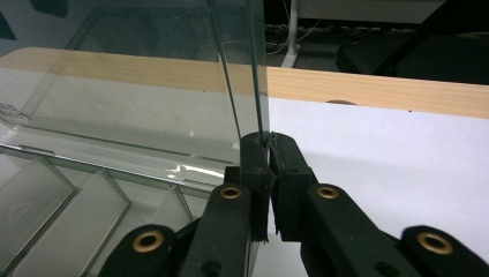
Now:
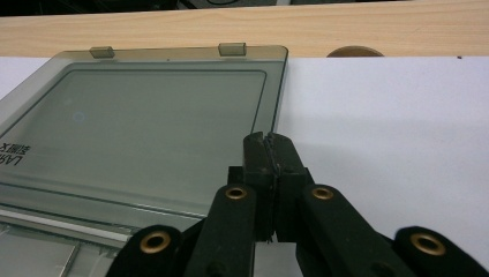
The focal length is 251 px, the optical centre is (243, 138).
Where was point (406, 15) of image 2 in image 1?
[379, 85]
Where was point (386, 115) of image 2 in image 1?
[360, 141]
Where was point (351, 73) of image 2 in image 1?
[337, 113]
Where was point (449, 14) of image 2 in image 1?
[407, 88]
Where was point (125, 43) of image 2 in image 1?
hidden
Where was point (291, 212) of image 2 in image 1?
on the gripper
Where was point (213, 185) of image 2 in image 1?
hidden
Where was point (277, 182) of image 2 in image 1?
on the gripper
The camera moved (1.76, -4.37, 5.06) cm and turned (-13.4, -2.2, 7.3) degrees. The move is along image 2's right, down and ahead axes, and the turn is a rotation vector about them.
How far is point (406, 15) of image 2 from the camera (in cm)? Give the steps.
Match in image 1: (379, 85)
Lens distortion: small
With the camera's turn undone = (379, 85) rotated by (13.4, 2.2, -7.3) degrees = (392, -3)
Parallax in y = -3 − 15 = -18 px
Pixels from centre = -3 − 138 = -141 px
Depth = (focal length × move down − pixels from centre × move ahead) / parallax = (251 × (-4.37) − (-141) × 5.06) / (-18) = (-1096.87 − (-713.46)) / (-18) = -383.41 / (-18) = 21.3 cm
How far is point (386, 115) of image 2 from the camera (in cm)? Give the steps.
Match in image 1: (360, 141)
Lens distortion: small
With the camera's turn undone = (360, 141) rotated by (13.4, 2.2, -7.3) degrees = (372, 64)
Parallax in y = 64 − 115 = -51 px
Pixels from centre = 64 − 138 = -74 px
Depth = (focal length × move down − pixels from centre × move ahead) / parallax = (251 × (-4.37) − (-74) × 5.06) / (-51) = (-1096.87 − (-374.44)) / (-51) = -722.43 / (-51) = 14.2 cm
